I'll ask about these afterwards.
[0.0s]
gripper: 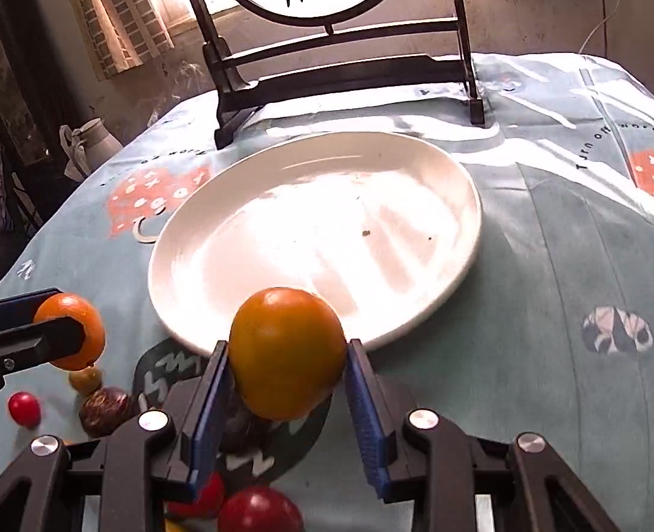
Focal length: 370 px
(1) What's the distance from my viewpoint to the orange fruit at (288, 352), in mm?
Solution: 100 mm
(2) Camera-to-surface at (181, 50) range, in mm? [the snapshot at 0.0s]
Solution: 1060 mm
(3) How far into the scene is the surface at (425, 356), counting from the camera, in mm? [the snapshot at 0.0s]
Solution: 202 mm
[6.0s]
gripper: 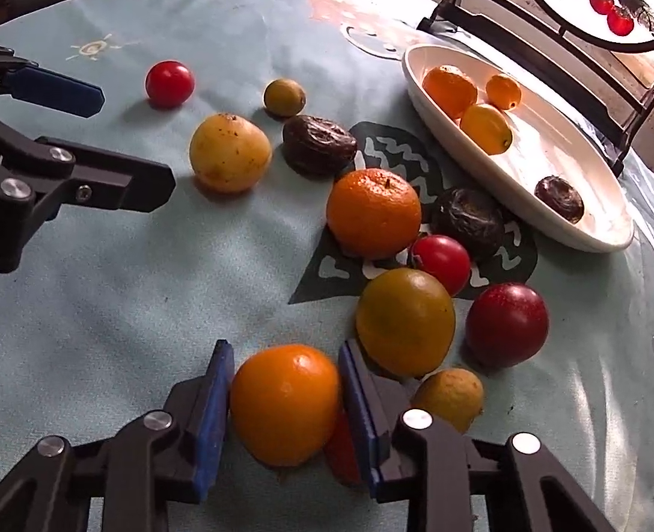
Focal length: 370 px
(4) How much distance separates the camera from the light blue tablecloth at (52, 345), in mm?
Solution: 108 mm
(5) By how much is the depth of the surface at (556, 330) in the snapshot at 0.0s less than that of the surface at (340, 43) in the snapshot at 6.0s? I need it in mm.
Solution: 132 mm
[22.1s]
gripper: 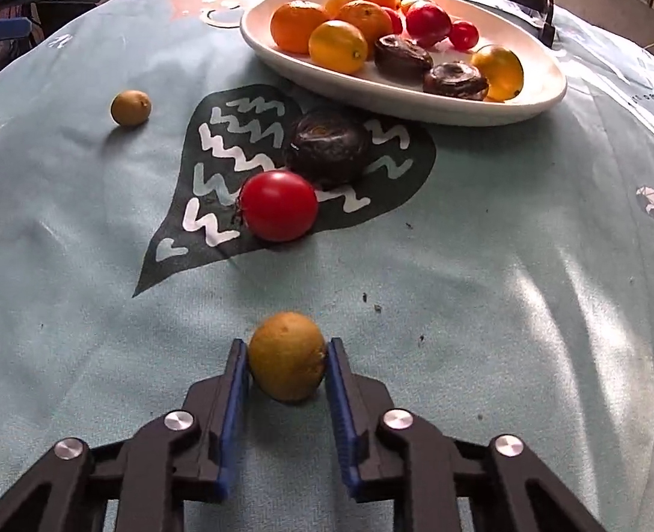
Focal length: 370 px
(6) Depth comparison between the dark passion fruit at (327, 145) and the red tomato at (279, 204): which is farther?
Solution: the dark passion fruit
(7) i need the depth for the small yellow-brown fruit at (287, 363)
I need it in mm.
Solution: 112 mm
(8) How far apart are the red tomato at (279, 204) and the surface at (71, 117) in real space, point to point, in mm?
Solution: 208 mm
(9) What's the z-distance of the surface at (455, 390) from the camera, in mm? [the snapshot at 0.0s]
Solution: 182 mm
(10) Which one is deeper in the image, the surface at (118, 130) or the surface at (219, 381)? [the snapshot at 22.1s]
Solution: the surface at (118, 130)
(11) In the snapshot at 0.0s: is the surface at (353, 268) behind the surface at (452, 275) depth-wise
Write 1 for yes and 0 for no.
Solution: 1
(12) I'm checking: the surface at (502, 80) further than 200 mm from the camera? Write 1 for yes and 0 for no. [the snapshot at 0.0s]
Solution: 1
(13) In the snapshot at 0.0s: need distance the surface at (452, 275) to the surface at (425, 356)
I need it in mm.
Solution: 48 mm
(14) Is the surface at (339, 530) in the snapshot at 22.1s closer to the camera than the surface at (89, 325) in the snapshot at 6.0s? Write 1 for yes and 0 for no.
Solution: 1
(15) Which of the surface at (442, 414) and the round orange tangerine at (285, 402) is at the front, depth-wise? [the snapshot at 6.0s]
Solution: the round orange tangerine at (285, 402)
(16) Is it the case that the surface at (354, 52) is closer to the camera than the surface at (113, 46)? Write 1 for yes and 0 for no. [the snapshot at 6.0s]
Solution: 0
